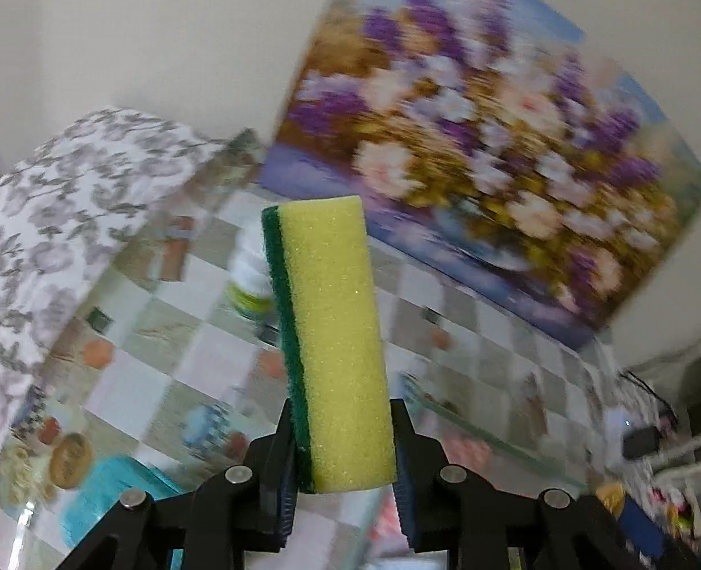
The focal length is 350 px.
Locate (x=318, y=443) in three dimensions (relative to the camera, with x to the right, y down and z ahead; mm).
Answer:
(-9, 46, 94)

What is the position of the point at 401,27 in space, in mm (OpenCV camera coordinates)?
(61, -302, 322)

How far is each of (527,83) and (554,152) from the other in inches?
3.71

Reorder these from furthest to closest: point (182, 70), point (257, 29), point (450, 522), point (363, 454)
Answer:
point (182, 70)
point (257, 29)
point (363, 454)
point (450, 522)

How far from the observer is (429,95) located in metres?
0.367

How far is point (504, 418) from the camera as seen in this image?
387 mm

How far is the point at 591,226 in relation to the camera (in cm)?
40.6

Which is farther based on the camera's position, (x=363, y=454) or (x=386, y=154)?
(x=386, y=154)

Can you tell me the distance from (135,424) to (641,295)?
0.821 metres

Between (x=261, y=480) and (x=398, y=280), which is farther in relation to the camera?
(x=398, y=280)

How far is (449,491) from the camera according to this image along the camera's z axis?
6.6 cm

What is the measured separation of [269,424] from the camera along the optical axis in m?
0.294

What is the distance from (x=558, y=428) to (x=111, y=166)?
75.1 cm

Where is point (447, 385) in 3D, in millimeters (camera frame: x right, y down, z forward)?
(115, 116, 387)

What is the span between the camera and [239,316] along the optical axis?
1.137 ft

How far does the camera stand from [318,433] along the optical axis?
0.095 metres

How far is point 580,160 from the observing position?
1.190 ft

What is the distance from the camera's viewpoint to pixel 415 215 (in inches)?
18.07

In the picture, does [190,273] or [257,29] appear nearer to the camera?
[190,273]

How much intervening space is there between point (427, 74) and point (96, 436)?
1.656 feet

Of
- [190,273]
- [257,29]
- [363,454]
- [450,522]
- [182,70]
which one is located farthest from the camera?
[182,70]

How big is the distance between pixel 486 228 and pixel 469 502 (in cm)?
43.6

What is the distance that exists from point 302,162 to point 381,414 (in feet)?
1.334
